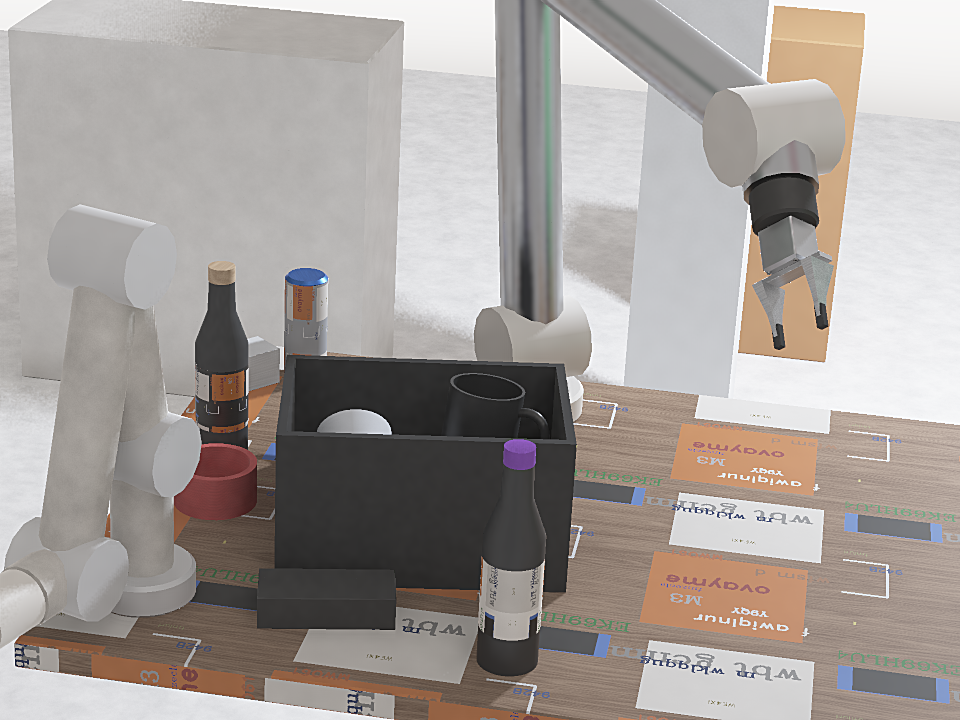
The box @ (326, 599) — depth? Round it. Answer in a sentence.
Relative to the camera, the box @ (326, 599) sits at a depth of 2.1 meters.
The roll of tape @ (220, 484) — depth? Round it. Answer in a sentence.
Relative to the camera, the roll of tape @ (220, 484) sits at a depth of 2.3 meters.
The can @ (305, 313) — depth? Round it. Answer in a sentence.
Relative to the camera, the can @ (305, 313) sits at a depth of 2.6 meters.
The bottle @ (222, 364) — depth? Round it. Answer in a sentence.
Relative to the camera, the bottle @ (222, 364) sits at a depth of 2.4 meters.
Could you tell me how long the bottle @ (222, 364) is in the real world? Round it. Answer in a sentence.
Tip to tip, the bottle @ (222, 364) measures about 0.2 meters.
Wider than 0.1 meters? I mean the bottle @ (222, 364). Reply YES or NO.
NO
